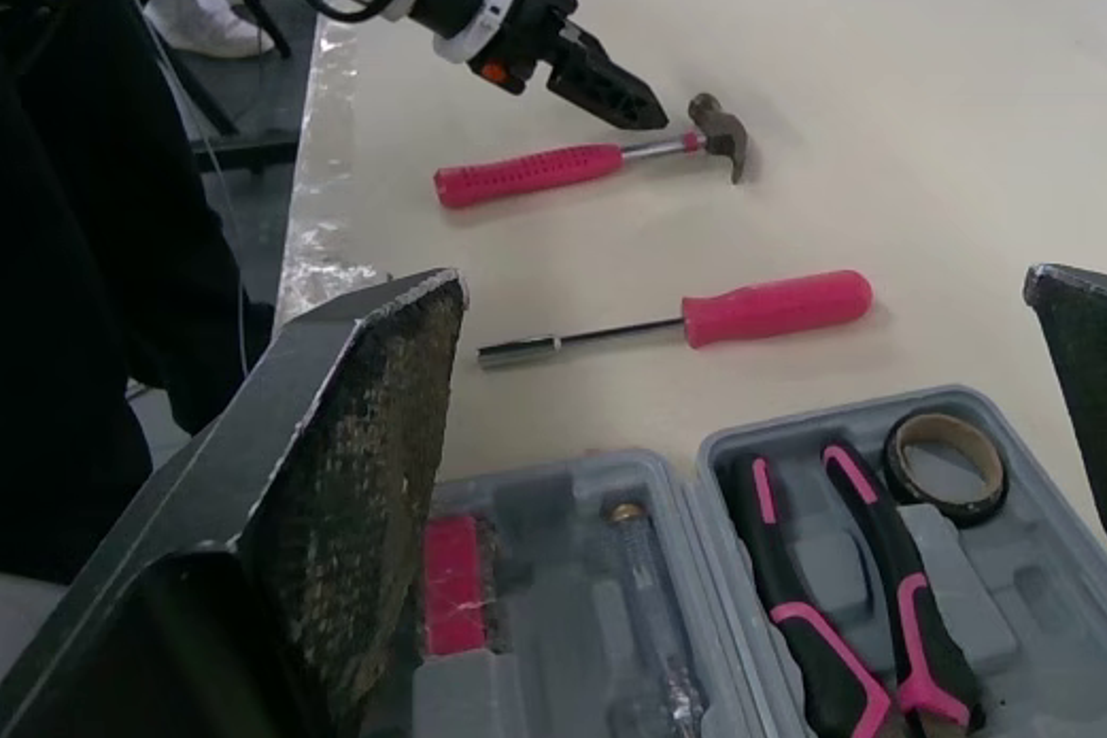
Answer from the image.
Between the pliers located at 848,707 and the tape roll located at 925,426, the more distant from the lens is the tape roll.
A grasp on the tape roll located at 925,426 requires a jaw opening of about 43 millimetres.
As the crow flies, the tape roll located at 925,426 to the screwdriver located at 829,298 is 71 millimetres.
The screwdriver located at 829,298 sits 355 millimetres from the camera.
